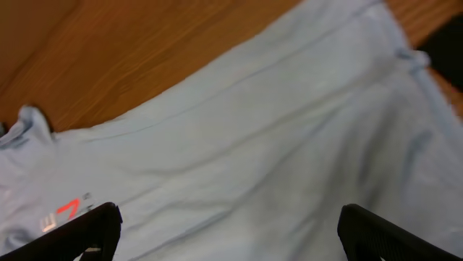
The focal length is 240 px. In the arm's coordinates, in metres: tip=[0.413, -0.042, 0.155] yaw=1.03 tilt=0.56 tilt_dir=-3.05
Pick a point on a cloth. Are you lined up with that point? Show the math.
Cloth: at (309, 127)
Spot straight below the gripper: (283, 164)
Offset right in the image ≈ 0.025 m
Offset up in the image ≈ 0.040 m
Image right, in the arm's axes = (cos(yaw), sin(yaw)) = (cos(1.03), sin(1.03)) = (0.515, 0.857)
Image up, in the arm's axes = (-sin(yaw), cos(yaw)) = (-0.857, 0.515)
Move = offset right * image right + offset up * image up = 0.025 * (0.515, 0.857) + 0.040 * (-0.857, 0.515) = (-0.021, 0.042) m
Target = tip + move = (0.413, -0.042) + (-0.021, 0.042) = (0.392, 0.000) m
Length of the move = sqrt((-0.021)^2 + 0.042^2) = 0.047 m
Lined up (within 0.02 m)? 0.047 >= 0.02, so no
